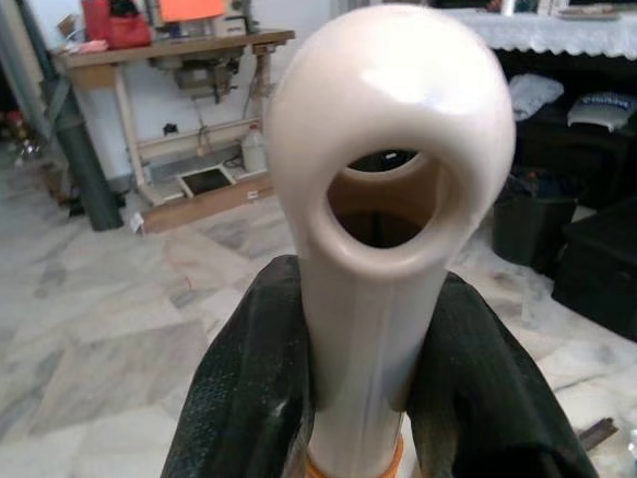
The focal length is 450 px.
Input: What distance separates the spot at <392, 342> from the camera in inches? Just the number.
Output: 2.6
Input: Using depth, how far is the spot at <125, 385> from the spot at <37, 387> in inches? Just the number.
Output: 8.7
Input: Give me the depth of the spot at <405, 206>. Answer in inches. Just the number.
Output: 2.6
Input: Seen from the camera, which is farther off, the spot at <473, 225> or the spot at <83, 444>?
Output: spot at <83, 444>
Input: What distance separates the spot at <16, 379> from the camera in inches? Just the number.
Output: 44.1
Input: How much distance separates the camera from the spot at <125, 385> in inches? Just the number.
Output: 42.5
